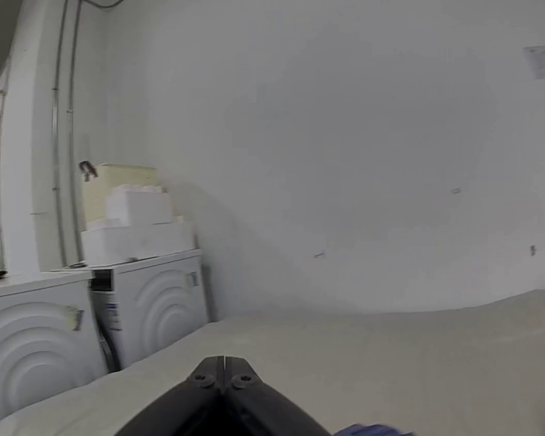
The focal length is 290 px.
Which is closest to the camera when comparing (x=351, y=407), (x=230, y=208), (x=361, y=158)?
(x=351, y=407)

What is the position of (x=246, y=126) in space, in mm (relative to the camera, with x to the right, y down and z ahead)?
(-123, -475, 1470)

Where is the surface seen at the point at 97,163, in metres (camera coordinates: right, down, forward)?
(-1.249, -0.413, 1.846)

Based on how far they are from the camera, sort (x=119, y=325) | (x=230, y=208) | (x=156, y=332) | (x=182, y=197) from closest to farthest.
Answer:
(x=119, y=325) < (x=156, y=332) < (x=230, y=208) < (x=182, y=197)

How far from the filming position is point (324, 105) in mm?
1300

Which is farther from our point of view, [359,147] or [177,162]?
[177,162]

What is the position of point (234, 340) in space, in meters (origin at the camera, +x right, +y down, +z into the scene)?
(-0.133, 0.457, 1.027)

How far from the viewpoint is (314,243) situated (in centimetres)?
134.7

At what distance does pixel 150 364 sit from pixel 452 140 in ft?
4.731

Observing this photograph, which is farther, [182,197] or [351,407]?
[182,197]

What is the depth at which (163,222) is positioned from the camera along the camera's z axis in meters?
1.331

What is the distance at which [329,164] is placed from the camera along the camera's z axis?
1.310 metres

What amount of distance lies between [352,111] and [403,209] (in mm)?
481

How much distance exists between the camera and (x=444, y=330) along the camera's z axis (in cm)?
83.3

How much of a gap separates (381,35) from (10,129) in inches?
100.42

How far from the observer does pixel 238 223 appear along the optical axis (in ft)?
4.960

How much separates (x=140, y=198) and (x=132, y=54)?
1.403m

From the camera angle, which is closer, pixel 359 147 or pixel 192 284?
pixel 359 147

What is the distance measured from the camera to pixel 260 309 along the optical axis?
1463 millimetres

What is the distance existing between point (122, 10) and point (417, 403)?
3.066 meters

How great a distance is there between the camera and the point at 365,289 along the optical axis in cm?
124.7

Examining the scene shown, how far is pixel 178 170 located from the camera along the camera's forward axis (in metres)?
1.668

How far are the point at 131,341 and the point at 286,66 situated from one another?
1443 mm
